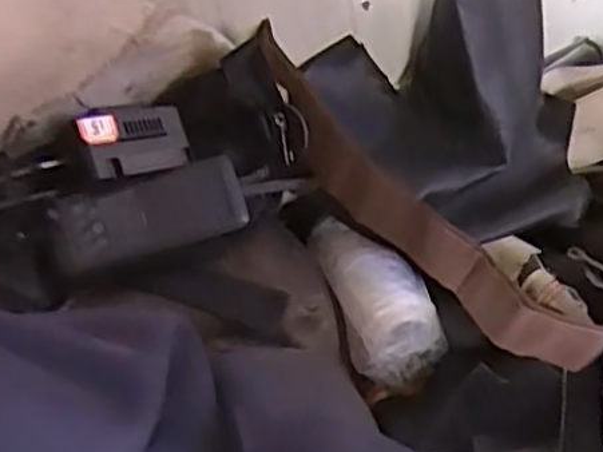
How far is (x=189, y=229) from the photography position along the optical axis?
0.636m

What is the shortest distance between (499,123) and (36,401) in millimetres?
498

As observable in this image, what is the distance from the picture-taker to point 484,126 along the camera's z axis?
679mm

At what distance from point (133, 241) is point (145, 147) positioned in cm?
6.6

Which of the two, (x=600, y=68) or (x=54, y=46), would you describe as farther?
(x=600, y=68)

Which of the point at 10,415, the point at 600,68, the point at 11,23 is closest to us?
the point at 10,415

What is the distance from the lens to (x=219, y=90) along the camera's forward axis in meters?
0.671

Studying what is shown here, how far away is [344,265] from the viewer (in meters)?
0.752

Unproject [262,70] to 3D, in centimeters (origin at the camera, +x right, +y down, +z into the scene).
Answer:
(-2.8, -11.9, 66.7)

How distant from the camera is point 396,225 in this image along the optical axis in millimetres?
654

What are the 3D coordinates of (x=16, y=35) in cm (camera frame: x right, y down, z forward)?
(-19.2, -13.1, 62.7)

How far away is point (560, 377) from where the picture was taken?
63.3cm

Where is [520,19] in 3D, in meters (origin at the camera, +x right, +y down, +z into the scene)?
(0.176, -0.167, 0.676)

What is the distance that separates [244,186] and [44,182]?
135 millimetres

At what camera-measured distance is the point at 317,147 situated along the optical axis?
0.667m

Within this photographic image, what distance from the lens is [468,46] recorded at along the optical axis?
2.144 feet

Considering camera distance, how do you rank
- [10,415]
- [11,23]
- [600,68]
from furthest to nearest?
[600,68] > [11,23] > [10,415]

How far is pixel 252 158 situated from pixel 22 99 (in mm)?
163

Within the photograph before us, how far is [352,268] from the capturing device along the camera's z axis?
0.745m

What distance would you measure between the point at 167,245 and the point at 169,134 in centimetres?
7.9

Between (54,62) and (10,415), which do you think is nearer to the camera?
(10,415)

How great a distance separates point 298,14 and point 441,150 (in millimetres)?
176
